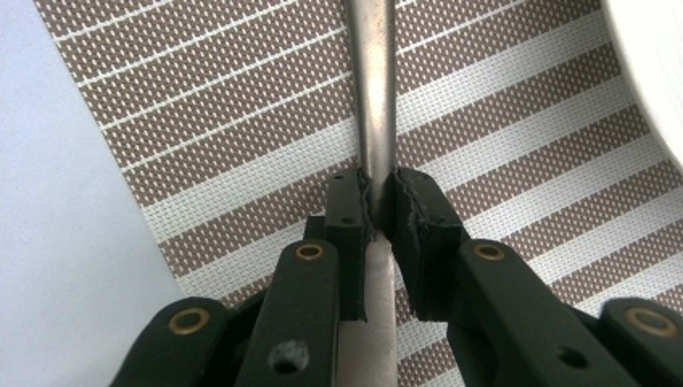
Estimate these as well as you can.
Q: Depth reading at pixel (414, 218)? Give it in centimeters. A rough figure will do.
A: 8 cm
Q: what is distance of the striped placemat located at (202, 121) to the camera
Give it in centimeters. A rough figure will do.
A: 10 cm
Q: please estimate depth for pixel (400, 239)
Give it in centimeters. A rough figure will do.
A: 9 cm
